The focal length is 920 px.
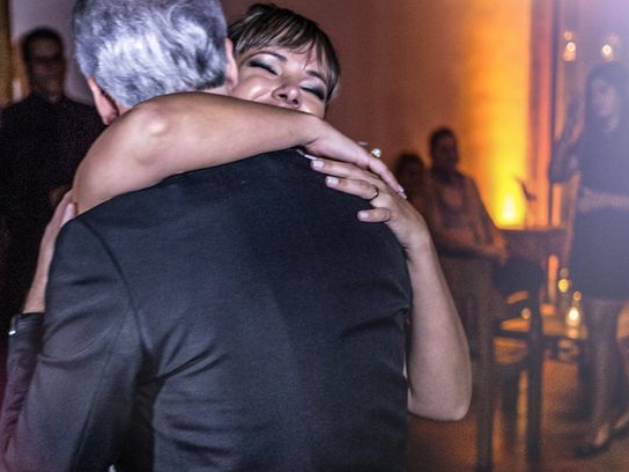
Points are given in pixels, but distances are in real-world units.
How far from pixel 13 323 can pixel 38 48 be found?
8.92ft

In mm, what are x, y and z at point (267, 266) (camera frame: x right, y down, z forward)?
(-48, 32, 952)

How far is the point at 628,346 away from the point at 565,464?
8.70 ft

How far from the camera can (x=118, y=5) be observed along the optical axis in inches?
39.5

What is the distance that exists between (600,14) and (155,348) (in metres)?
8.20

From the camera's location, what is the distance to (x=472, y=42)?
24.2 feet

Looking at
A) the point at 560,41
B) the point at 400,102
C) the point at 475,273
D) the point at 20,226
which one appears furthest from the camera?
the point at 560,41

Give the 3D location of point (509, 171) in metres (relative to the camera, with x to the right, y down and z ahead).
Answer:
(1.67, -0.55, 7.85)

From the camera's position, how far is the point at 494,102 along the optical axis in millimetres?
7628

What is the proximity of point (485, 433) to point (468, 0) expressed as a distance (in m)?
4.54

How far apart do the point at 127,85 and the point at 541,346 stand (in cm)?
314

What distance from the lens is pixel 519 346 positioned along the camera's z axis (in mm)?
6099

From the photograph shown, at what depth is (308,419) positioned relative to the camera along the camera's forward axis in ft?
3.18

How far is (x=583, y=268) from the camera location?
407cm

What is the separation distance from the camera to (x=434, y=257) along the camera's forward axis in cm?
120

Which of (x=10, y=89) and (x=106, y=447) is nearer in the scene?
(x=106, y=447)

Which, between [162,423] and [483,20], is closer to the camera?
[162,423]

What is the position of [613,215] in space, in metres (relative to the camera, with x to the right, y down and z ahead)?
(1.32, -0.09, 4.05)

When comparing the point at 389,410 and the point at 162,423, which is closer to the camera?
the point at 162,423

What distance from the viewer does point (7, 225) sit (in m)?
2.92

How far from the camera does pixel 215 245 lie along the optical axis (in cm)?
92

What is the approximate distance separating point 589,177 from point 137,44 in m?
3.42

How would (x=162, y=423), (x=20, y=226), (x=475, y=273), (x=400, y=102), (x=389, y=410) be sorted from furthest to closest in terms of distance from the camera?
1. (x=400, y=102)
2. (x=475, y=273)
3. (x=20, y=226)
4. (x=389, y=410)
5. (x=162, y=423)
